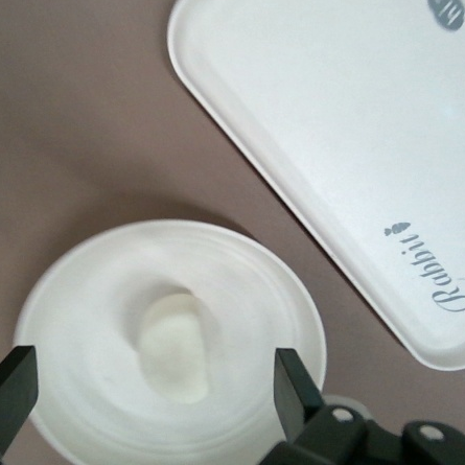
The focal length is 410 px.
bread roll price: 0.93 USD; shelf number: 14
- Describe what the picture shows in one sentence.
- A robot gripper is positioned over a round white dish holding a pale, rounded object, with a white tray printed with grey lettering nearby on a brownish surface.
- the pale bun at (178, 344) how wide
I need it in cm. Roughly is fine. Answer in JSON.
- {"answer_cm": 4}
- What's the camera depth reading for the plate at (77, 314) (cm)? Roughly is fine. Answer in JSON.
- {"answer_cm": 26}
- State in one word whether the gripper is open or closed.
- Open
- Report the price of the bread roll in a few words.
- 0.93 USD
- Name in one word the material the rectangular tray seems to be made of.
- Plastic
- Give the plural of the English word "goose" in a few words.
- Geese
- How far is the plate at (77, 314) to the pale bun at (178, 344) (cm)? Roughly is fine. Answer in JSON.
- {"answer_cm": 7}
